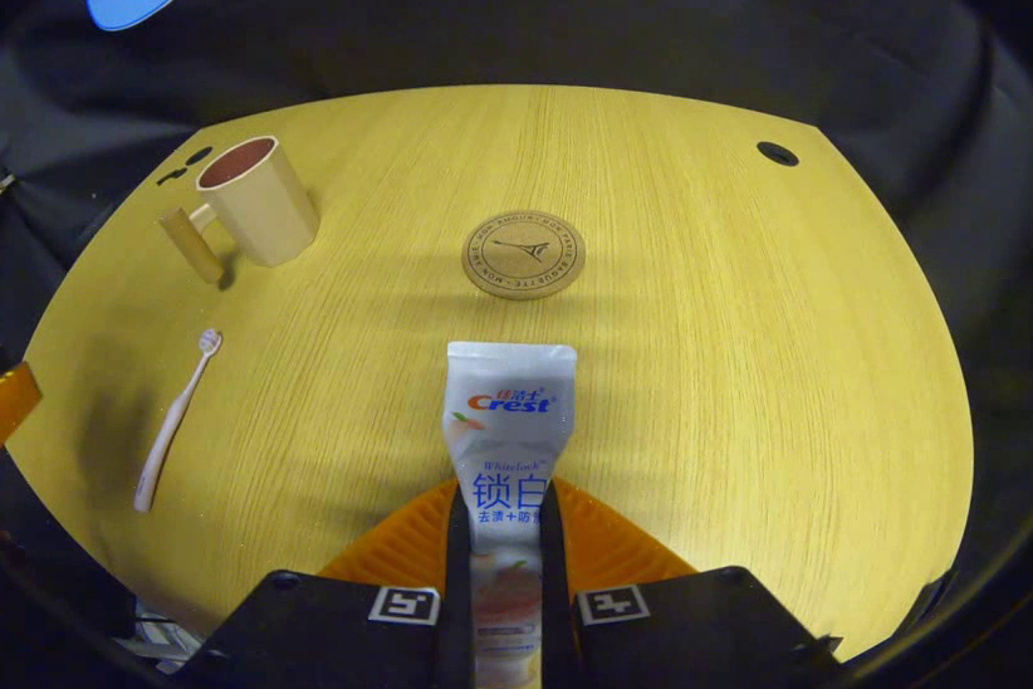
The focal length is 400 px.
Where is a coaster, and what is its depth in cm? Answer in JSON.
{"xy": [523, 253], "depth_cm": 31.8}
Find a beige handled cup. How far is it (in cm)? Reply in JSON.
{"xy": [250, 190], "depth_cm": 26.4}
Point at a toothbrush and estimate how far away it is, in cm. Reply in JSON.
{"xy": [211, 335], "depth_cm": 28.6}
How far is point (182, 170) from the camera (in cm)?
46.8
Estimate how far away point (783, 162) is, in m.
0.370
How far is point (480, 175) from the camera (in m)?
0.384
